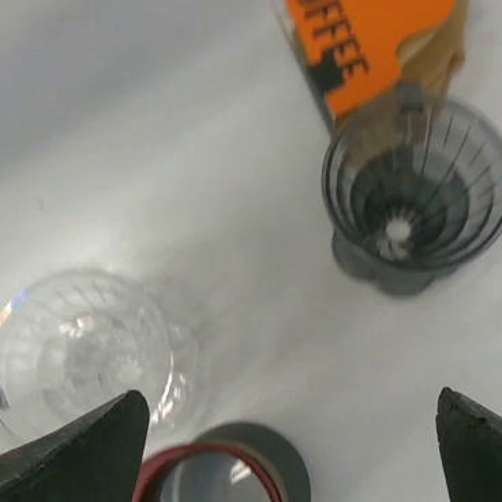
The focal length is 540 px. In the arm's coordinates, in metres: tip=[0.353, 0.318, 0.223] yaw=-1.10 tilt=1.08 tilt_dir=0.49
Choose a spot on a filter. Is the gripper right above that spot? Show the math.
Filter: at (419, 169)
Spot straight below the gripper: (302, 428)
Error right in the image: about 0.074 m
Error up in the image: about 0.160 m
Image right, in the arm's axes = (cos(yaw), sin(yaw)) = (cos(-1.10), sin(-1.10)) = (0.454, -0.891)
Image up, in the arm's axes = (-sin(yaw), cos(yaw)) = (0.891, 0.454)
Move = error right * image right + error up * image up = 0.074 * (0.454, -0.891) + 0.160 * (0.891, 0.454) = (0.176, 0.007) m
Target = tip + move = (0.353, 0.318) + (0.176, 0.007) = (0.529, 0.325) m
Distance to move = sqrt(0.176^2 + 0.007^2) = 0.176 m
Lined up (within 0.02 m)? 0.176 >= 0.02, so no
